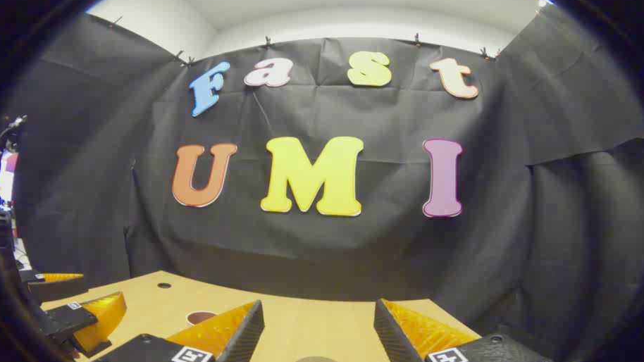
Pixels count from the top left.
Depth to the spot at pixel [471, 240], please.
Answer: The camera is 65.2 centimetres from the spot at pixel [471, 240].
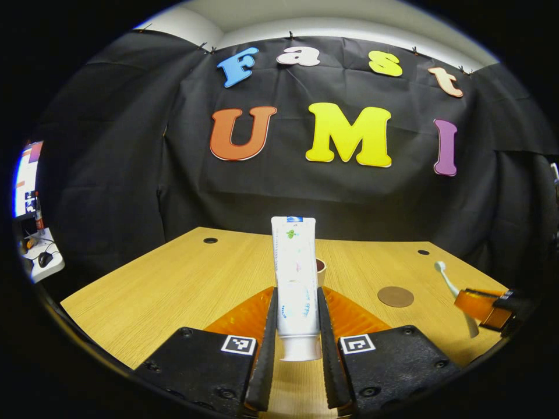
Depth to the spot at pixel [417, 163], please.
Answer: The camera is 57.8 centimetres from the spot at pixel [417, 163].
